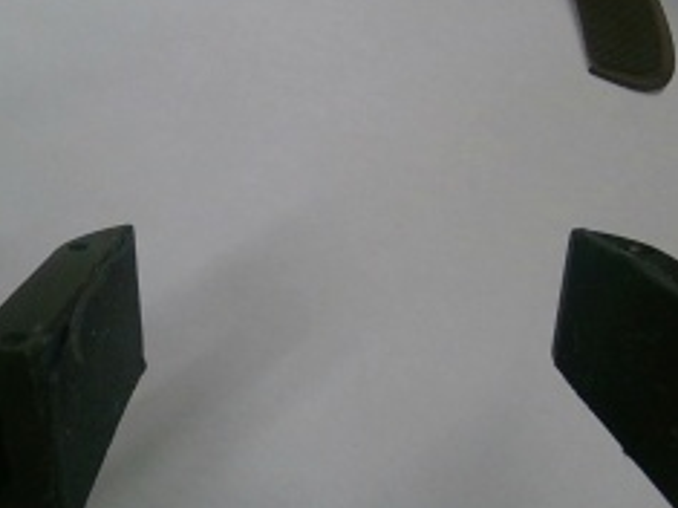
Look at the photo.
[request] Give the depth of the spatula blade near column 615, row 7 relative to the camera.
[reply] 314 mm
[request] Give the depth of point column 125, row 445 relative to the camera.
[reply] 133 mm
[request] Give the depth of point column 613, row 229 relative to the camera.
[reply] 237 mm
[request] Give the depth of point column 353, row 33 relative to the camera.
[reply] 233 mm
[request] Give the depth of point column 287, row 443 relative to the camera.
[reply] 148 mm
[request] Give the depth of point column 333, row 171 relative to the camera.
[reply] 196 mm
